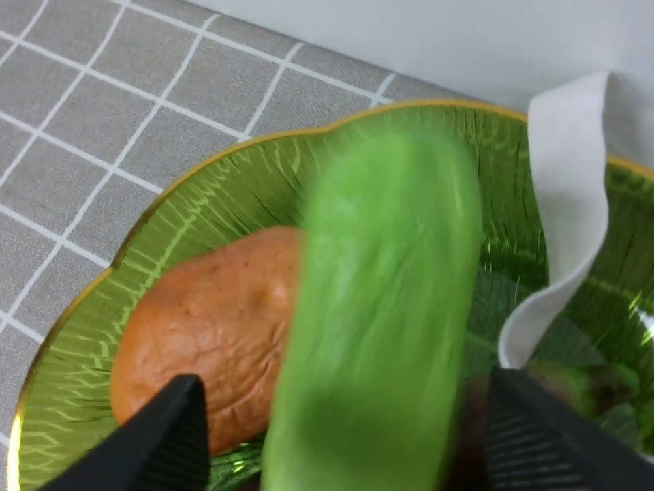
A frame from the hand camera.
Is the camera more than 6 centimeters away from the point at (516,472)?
Yes
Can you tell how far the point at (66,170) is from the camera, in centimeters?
28.4 centimeters
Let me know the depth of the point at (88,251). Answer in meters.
0.267 meters
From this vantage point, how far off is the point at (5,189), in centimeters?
28.4 centimeters
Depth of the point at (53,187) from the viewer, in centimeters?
28.1 centimeters
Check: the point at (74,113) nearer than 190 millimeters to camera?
No
